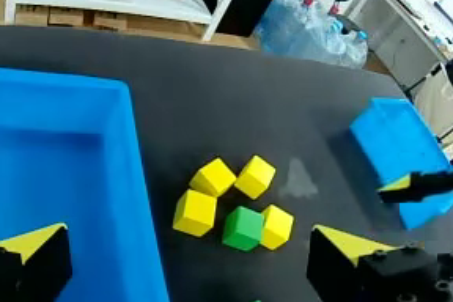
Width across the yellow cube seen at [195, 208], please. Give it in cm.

3.7 cm

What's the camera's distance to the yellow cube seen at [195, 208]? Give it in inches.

11.4 in

